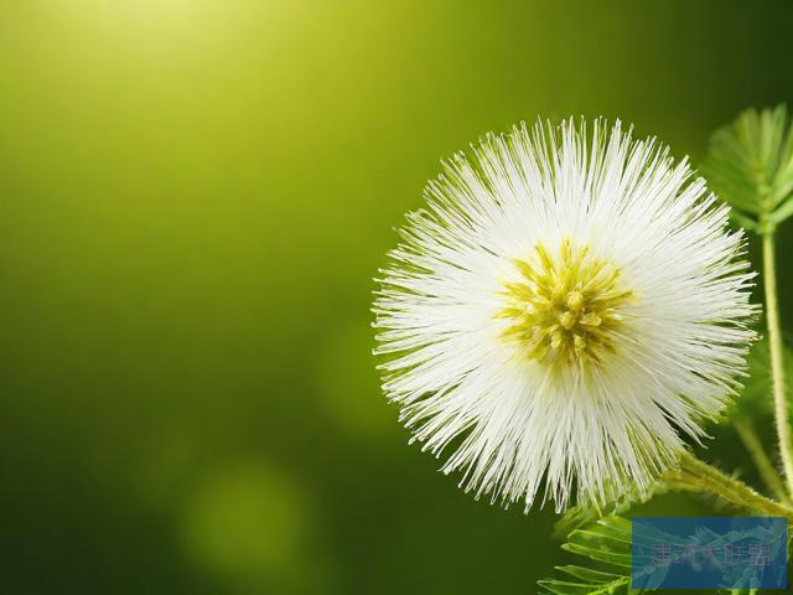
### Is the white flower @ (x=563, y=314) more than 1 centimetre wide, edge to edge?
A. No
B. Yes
B

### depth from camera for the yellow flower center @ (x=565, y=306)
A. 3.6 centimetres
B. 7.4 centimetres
B

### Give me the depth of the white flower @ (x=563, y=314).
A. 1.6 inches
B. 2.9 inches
B

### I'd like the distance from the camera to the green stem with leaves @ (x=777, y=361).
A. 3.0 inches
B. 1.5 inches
A

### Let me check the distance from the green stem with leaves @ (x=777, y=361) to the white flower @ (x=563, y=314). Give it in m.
0.014 metres

